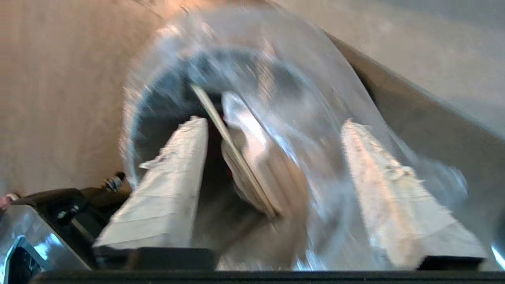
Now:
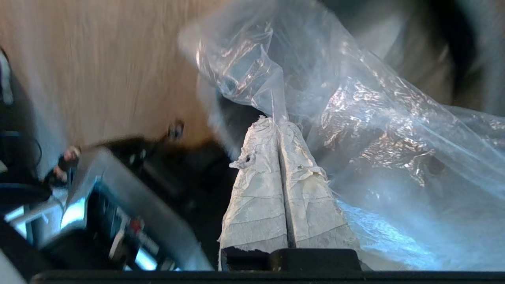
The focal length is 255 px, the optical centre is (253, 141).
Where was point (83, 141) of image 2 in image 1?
[23, 187]
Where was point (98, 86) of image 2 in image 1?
[43, 131]
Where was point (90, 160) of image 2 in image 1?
[17, 215]
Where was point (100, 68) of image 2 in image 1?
[46, 113]
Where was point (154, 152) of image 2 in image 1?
[86, 207]
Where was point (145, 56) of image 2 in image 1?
[92, 105]
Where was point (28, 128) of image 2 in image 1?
out of view
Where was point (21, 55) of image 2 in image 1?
out of view
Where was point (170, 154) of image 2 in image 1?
[107, 207]
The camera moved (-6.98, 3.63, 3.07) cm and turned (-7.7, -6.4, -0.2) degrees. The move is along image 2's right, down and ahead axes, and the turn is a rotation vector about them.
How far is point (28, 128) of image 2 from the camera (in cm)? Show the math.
Same point in image 1: out of view, so can't triangulate
Estimated depth ~ 133.0 cm
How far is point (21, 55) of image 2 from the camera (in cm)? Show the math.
Same point in image 1: out of view, so can't triangulate
Estimated depth ~ 110.9 cm
